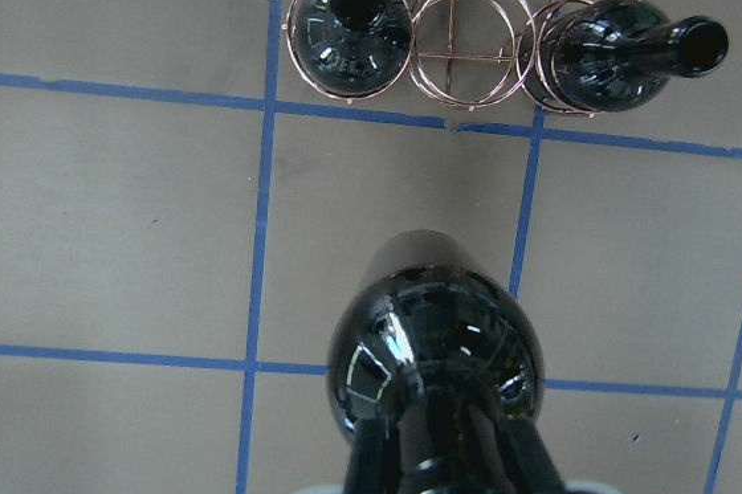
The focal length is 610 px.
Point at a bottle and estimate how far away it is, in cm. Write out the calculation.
Pixel: (611, 53)
Opposite edges: (617, 110), (639, 0)
Apparent size = sqrt((639 - 617)**2 + (110 - 0)**2) = 112 px
Real size ~ 6.8 cm
Distance from the camera = focal length * real size / apparent size = 610 * 6.8 / 112 = 37.0 cm
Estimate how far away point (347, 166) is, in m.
0.543
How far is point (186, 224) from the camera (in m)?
0.542
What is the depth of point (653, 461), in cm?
62.5
